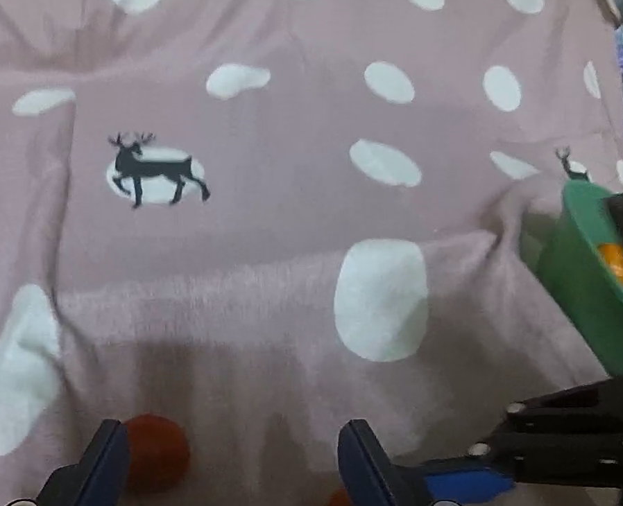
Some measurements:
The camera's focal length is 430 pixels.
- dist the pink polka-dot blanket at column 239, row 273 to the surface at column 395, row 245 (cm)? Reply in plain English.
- From the pink polka-dot blanket at column 239, row 273 to the surface at column 395, row 245 it is 9 cm.
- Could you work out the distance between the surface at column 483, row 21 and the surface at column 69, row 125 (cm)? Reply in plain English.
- A string stretched from the surface at column 483, row 21 to the surface at column 69, row 125 would measure 59 cm.
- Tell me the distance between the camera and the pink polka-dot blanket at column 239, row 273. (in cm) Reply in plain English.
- From where the picture was taken, the pink polka-dot blanket at column 239, row 273 is about 19 cm away.
